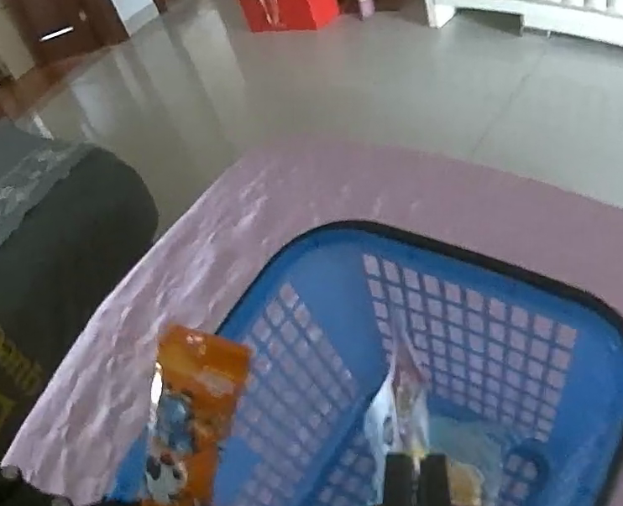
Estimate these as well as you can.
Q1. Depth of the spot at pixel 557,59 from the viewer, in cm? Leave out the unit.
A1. 126.8

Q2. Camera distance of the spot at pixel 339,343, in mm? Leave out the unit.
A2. 284

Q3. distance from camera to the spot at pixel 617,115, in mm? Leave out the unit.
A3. 1058

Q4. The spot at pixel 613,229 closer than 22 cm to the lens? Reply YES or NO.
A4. NO

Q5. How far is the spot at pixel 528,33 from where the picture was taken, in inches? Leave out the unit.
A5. 55.1

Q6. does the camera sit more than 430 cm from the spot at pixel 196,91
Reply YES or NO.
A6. NO

